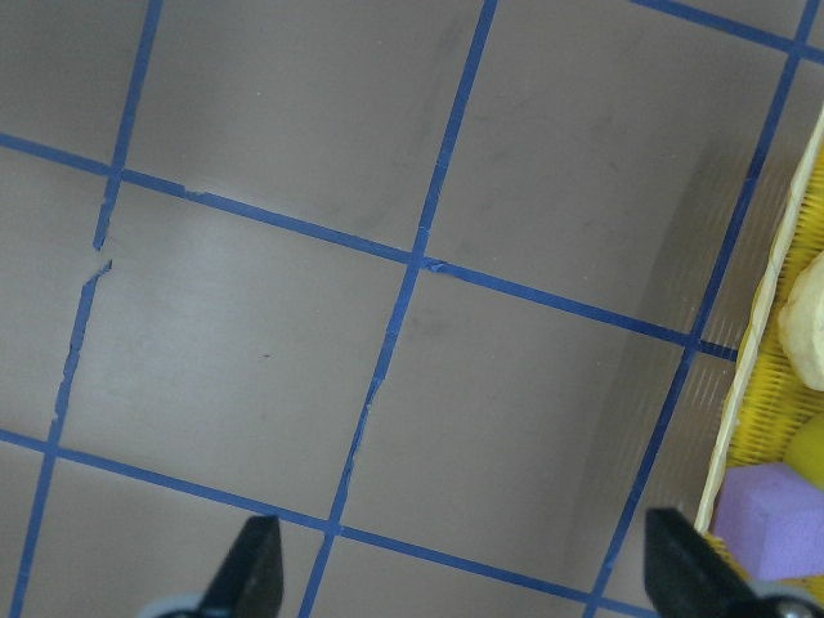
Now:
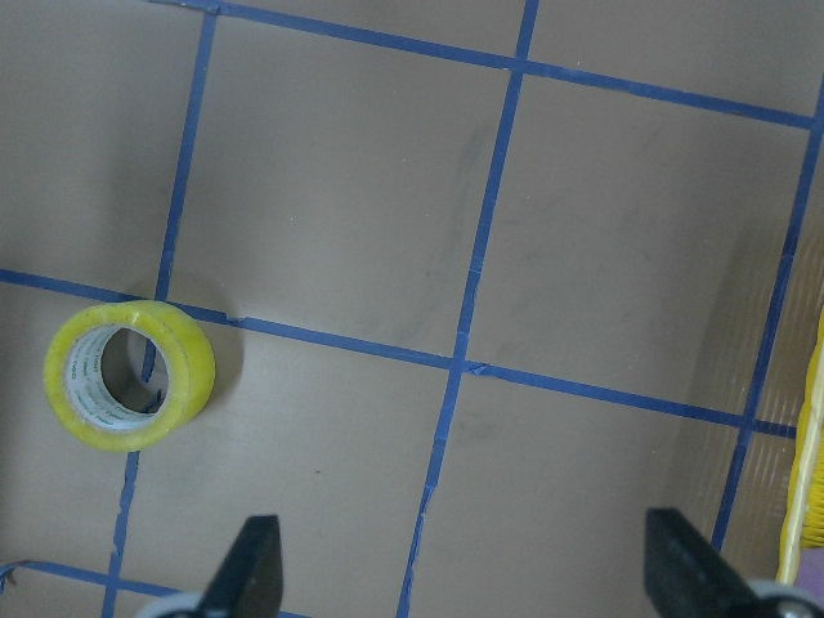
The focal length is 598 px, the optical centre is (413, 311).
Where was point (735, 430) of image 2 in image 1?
[681, 349]
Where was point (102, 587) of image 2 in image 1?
[40, 454]
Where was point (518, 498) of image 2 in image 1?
[463, 398]
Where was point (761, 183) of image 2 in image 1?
[734, 103]
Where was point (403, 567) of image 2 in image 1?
[345, 456]
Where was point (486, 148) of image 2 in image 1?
[463, 39]
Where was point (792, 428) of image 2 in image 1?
[735, 350]
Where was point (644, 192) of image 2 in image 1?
[618, 101]
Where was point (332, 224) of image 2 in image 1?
[300, 103]
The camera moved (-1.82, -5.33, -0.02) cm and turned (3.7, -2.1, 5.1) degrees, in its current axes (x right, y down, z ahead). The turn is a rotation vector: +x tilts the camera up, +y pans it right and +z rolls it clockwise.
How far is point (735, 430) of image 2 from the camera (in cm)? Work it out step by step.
In image 1: (681, 349)
Lens distortion: small
With the camera's turn undone = (681, 349) rotated by (-3.7, 2.1, -5.1) degrees = (713, 363)
Disparity in y = 363 − 430 = -67 px
Pixels from centre = 363 − 311 = 52 px
Depth = (focal length × move down − pixels from centre × move ahead) ÷ disparity = (598 × (-5.33) − 52 × (-0.02)) ÷ (-67) = (-3187.34 − (-1.04)) ÷ (-67) = -3186.3 ÷ (-67) = 47.6 cm
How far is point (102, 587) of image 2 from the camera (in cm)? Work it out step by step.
In image 1: (40, 454)
Lens distortion: small
With the camera's turn undone = (40, 454) rotated by (-3.7, 2.1, -5.1) degrees = (79, 524)
Disparity in y = 524 − 587 = -63 px
Pixels from centre = 524 − 311 = 213 px
Depth = (focal length × move down − pixels from centre × move ahead) ÷ disparity = (598 × (-5.33) − 213 × (-0.02)) ÷ (-63) = (-3187.34 − (-4.26)) ÷ (-63) = -3183.08 ÷ (-63) = 50.5 cm
